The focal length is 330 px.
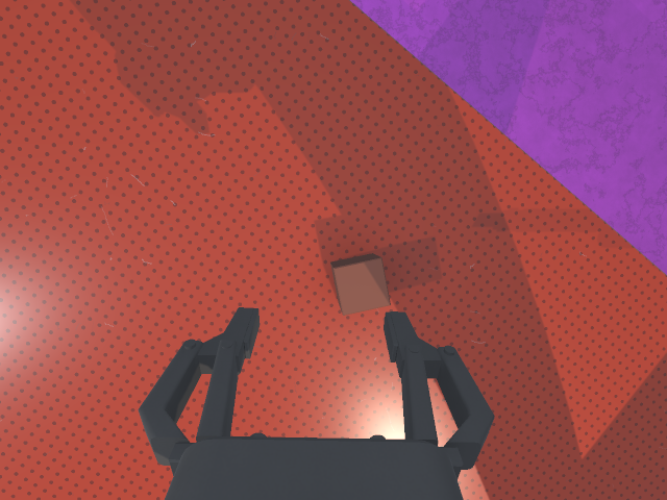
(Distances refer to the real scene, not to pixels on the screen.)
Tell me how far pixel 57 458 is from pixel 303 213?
29.9 cm

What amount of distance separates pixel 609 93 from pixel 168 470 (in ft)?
5.69

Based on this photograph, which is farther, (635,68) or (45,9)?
(635,68)

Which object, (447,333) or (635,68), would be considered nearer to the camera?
(447,333)

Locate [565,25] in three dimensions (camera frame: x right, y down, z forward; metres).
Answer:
(0.860, -0.833, 1.233)

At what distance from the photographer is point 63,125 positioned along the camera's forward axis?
0.26m

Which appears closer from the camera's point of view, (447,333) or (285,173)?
(285,173)

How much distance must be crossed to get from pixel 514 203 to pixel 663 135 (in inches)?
61.38

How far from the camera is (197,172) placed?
10.82 inches

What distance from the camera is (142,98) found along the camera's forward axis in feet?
0.88

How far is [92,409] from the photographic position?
0.28 meters

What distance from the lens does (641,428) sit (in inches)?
12.85

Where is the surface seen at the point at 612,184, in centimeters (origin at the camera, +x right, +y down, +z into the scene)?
(108.9, -25.4, 129.9)

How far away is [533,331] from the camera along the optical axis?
309 millimetres

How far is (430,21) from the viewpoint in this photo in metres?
1.20

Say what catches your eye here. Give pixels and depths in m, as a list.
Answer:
- cube (361, 283): 0.254 m

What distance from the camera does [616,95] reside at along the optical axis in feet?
4.17

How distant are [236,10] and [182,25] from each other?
4.4cm
